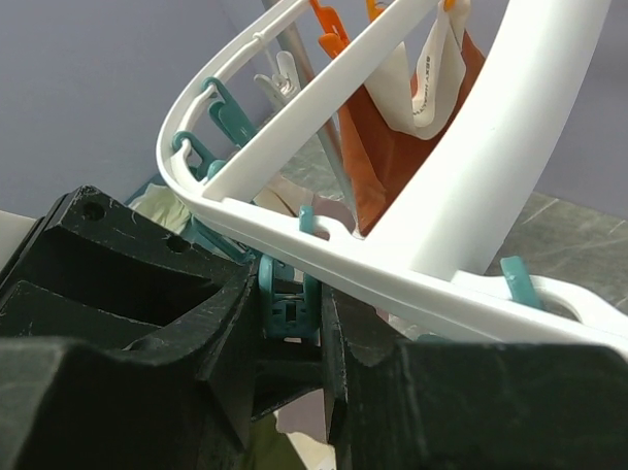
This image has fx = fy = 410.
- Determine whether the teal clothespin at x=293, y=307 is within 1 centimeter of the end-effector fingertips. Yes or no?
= No
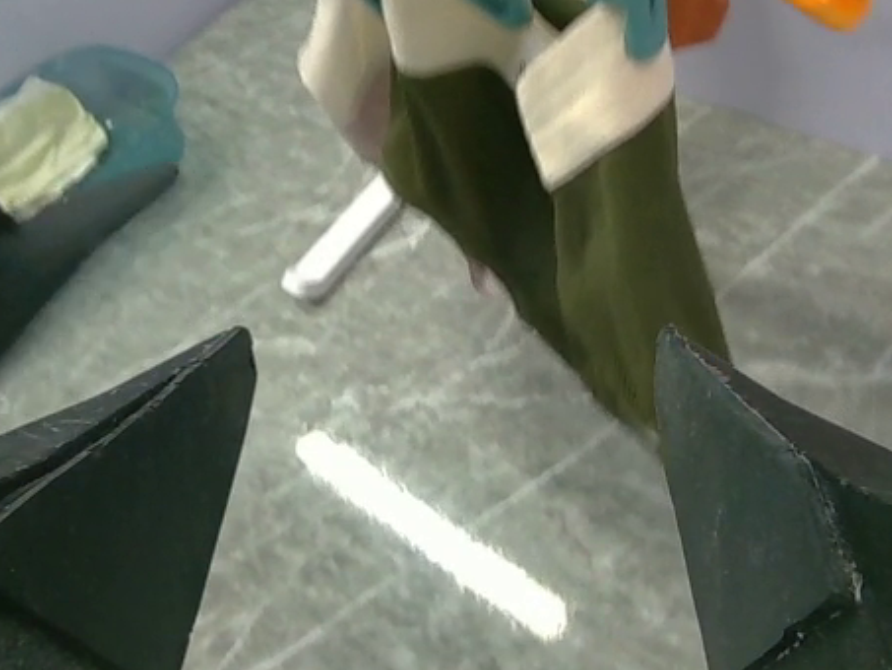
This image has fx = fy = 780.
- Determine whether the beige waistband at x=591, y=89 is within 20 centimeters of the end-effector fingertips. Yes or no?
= Yes
